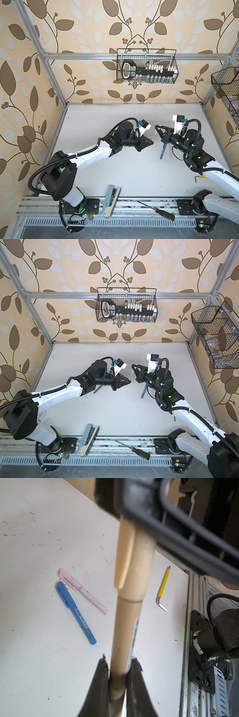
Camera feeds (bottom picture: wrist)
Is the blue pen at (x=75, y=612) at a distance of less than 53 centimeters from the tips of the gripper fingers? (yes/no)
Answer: Yes.
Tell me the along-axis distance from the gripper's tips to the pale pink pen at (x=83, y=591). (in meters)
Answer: Approx. 0.225 meters.
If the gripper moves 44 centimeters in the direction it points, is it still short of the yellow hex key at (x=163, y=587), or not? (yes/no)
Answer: No.
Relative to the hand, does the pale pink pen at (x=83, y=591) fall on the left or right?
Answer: Left.
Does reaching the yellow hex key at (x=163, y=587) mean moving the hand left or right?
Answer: Right.
